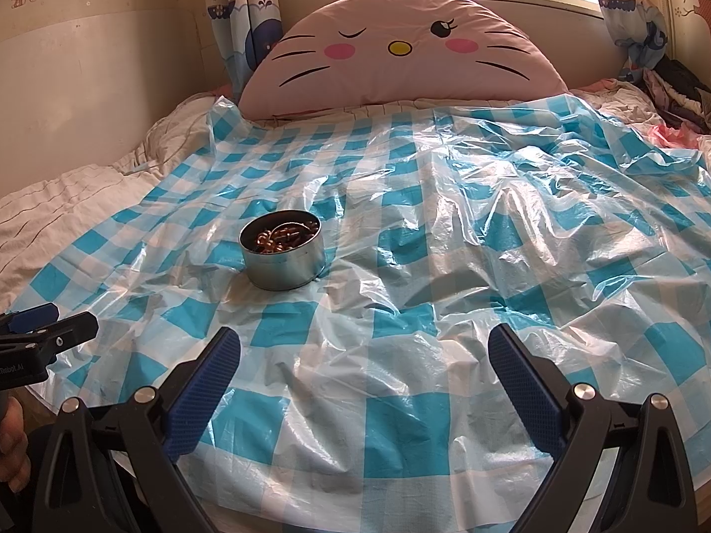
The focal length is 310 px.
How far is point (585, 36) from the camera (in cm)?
79.5
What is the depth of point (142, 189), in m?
0.57
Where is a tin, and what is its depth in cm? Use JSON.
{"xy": [281, 252], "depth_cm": 30.4}
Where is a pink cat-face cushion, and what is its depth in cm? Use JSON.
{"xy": [403, 60], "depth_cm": 82.3}
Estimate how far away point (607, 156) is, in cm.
43.6
